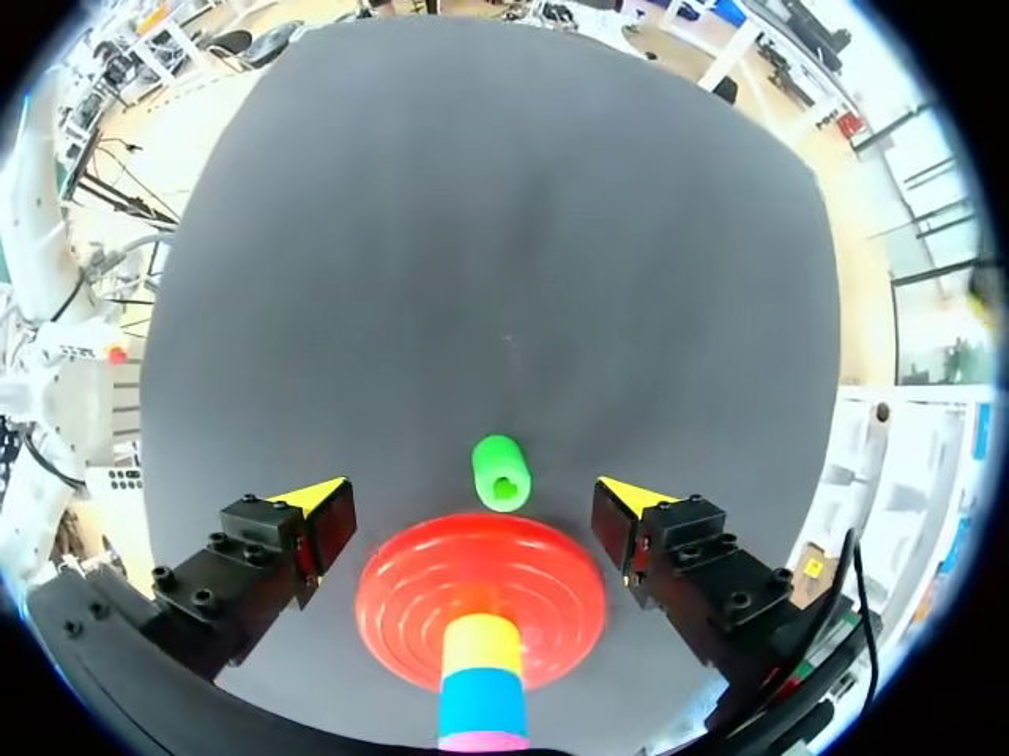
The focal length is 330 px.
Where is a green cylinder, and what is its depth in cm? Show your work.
Position in the image: (502, 479)
Endpoints: (475, 476), (527, 470)
Span in pixels = √((527 - 475)² + (476 - 470)²) = 52 px
True span ≈ 2.2 cm
Depth = focal length · true span / span in pixels = 330 · 2.2 / 52 = 14.0 cm
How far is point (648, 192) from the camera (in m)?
0.195
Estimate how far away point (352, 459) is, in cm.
18.8
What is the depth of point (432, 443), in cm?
18.9
